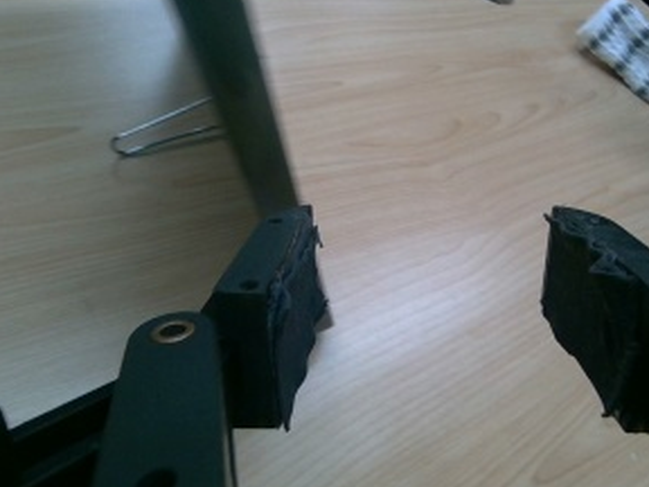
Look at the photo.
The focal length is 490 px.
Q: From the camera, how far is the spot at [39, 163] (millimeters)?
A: 276 mm
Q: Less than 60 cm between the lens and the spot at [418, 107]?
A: yes
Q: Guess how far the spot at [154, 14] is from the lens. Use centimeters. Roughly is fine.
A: 36 cm
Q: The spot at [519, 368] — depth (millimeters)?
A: 262 mm
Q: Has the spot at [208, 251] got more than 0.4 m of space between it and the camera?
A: no
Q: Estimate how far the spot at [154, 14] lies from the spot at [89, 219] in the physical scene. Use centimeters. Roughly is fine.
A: 18 cm
